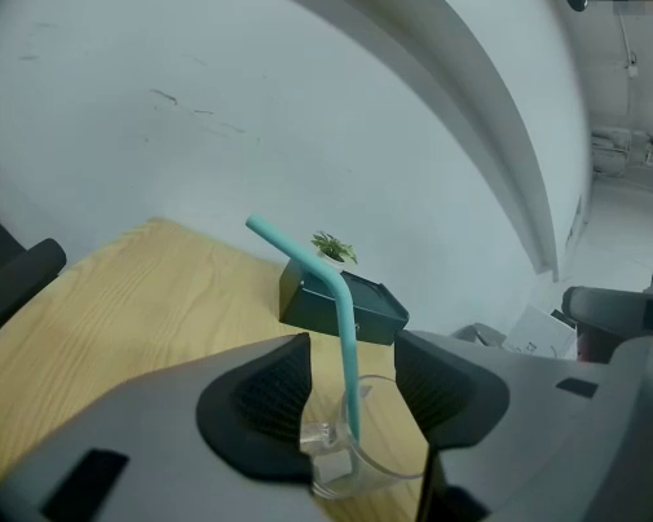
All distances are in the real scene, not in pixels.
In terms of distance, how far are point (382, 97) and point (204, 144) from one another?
43.3 centimetres

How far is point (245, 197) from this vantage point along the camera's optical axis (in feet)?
1.356

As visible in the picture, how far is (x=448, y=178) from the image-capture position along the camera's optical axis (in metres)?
0.537

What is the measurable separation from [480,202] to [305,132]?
2.365ft

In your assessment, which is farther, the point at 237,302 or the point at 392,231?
the point at 392,231

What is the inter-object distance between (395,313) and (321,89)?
0.522 m

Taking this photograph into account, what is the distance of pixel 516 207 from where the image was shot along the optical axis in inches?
28.79

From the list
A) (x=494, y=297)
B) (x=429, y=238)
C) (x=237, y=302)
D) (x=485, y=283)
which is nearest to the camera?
(x=237, y=302)

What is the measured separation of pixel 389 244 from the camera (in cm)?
58.2

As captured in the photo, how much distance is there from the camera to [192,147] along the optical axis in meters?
0.335

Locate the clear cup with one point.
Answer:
(378, 436)

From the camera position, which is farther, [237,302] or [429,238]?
[429,238]

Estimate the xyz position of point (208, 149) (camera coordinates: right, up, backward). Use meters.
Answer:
(-0.255, 0.229, -0.346)

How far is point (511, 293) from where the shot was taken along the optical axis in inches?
45.38

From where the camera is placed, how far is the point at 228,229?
0.433 meters

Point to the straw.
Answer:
[345, 335]

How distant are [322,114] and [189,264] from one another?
0.412m

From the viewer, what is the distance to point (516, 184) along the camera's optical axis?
65.2 centimetres

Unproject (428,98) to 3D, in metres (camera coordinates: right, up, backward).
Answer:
(0.286, 0.467, -0.403)
